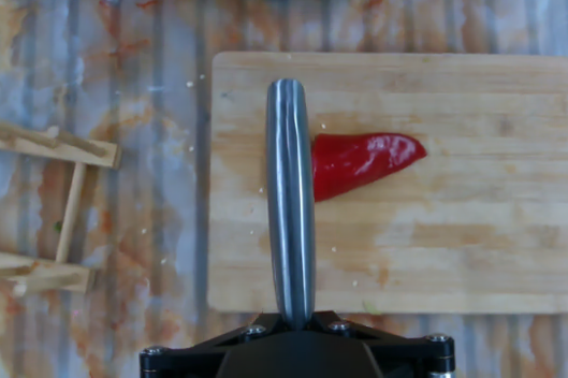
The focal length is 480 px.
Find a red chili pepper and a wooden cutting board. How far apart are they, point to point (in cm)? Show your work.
Red chili pepper: pixel (355, 159), depth ≈ 42.2 cm
Wooden cutting board: pixel (453, 238), depth ≈ 43.4 cm
Gap in the image plane ≈ 11.3 cm
Depth gap = 43.4 − 42.2 = 1.2 cm
Total distance = √(gap in the image plane² + depth gap²) = √(11.3² + 1.2²) = 11.4 cm
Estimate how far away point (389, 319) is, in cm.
43.3
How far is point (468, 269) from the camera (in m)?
0.431
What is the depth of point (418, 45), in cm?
47.0
